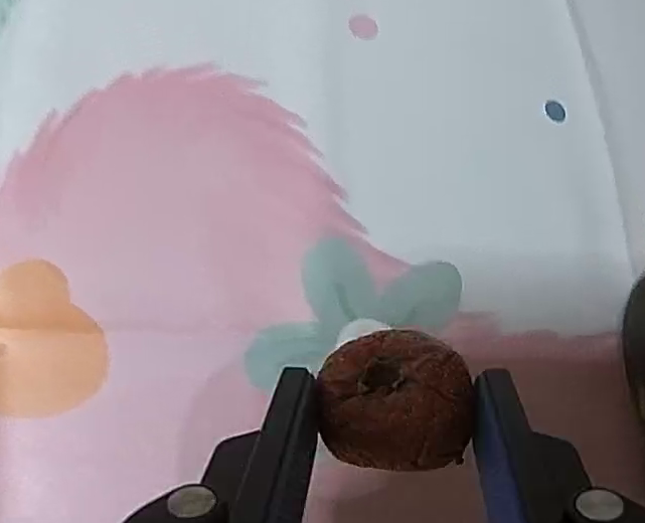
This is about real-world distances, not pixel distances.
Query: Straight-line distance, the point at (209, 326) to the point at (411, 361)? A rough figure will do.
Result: 93 millimetres
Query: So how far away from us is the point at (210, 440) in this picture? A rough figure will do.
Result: 184 millimetres
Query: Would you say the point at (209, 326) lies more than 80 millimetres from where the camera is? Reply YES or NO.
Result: YES
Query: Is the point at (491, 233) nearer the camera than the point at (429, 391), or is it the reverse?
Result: the point at (429, 391)
